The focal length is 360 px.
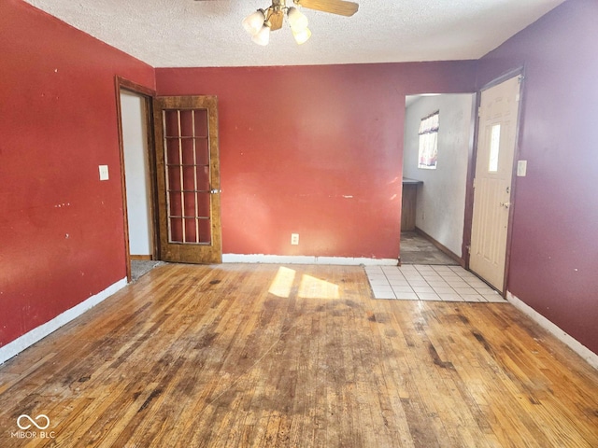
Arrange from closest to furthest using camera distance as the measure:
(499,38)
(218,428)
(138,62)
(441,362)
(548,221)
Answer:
(218,428) → (441,362) → (548,221) → (499,38) → (138,62)

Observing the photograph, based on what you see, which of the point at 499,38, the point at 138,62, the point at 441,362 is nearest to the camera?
the point at 441,362

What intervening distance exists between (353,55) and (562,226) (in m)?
2.62

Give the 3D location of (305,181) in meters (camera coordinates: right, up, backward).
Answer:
(0.08, 0.53, -4.57)

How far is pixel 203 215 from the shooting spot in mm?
4707

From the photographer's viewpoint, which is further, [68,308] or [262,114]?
[262,114]

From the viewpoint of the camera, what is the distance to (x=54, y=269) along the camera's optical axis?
284cm

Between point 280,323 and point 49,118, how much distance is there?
238cm

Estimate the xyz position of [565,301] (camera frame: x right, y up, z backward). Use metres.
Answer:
(1.91, -0.56, -2.61)

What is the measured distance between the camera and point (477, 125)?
4094 millimetres

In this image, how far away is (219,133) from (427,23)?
261cm

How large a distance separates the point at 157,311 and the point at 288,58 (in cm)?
299

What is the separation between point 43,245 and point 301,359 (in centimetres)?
209

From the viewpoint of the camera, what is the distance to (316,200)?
459 centimetres

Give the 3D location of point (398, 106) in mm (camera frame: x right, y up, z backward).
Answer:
(1178, 1388, -4312)

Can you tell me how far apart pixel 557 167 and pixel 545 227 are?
0.47 metres

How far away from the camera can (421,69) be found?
13.9 feet

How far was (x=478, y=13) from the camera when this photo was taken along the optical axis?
2.83 metres

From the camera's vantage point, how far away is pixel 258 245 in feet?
15.5

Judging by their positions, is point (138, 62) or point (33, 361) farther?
point (138, 62)

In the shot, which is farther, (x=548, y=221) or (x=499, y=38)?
(x=499, y=38)

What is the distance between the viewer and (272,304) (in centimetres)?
332

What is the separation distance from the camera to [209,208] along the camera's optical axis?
184 inches
